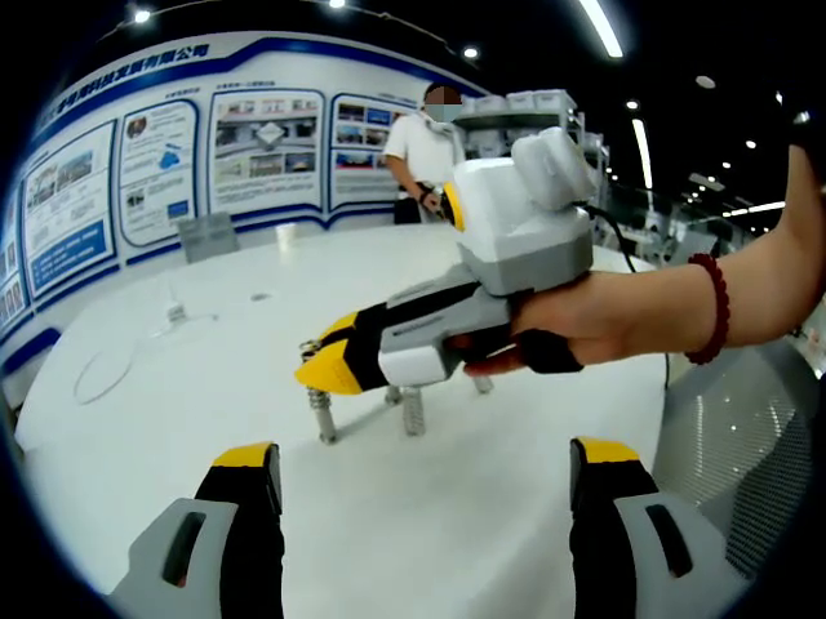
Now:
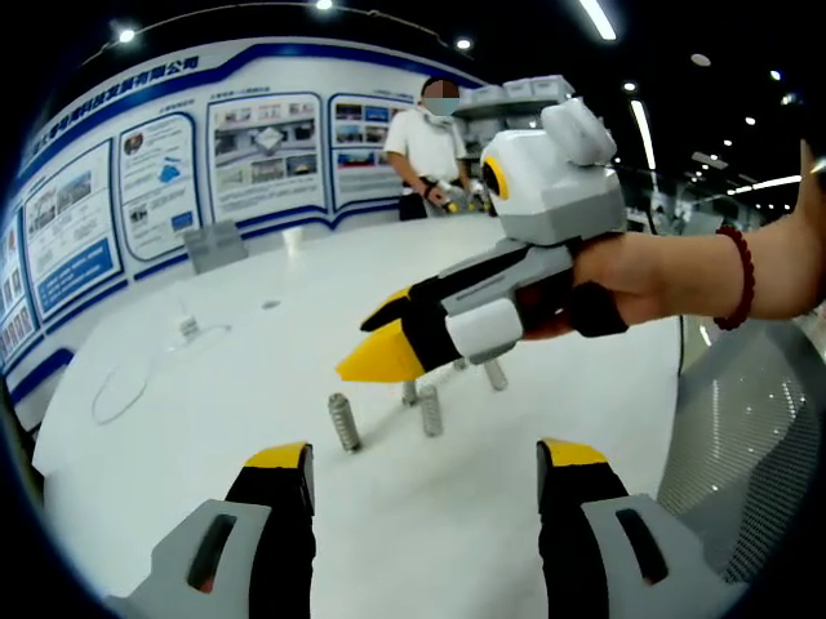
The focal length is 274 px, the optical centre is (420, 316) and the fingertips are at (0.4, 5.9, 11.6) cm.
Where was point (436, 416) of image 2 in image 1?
[419, 415]
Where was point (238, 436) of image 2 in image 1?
[216, 425]
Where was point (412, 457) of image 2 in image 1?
[392, 453]
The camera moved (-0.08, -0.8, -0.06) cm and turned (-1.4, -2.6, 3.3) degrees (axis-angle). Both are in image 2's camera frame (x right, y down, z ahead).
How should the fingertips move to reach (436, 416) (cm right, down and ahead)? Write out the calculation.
Same point in image 1: (419, 415)
Lens distortion: small
Without the rotation = (419, 415) rotated by (1.4, 2.6, -3.3) degrees = (437, 407)
Parallax in y = 407 − 416 = -9 px, too small to triangulate
Depth ≈ 22.8 cm
Right of the camera ≈ 1.5 cm
Down from the camera ≈ 8.7 cm
From the fingertips = (right, down, depth) − fingertips = (1.5, 8.7, 22.8) − (0.4, 5.9, 11.6) = (1.1, 2.8, 11.2) cm
Between the fingers? no
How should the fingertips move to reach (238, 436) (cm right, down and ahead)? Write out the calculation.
Same point in image 1: (216, 425)
Lens distortion: too large to triangulate
Depth ≈ 20.0 cm
Right of the camera ≈ -17.3 cm
Down from the camera ≈ 11.5 cm
From the fingertips = (right, down, depth) − fingertips = (-17.3, 11.5, 20.0) − (0.4, 5.9, 11.6) = (-17.7, 5.6, 8.4) cm
Between the fingers? no
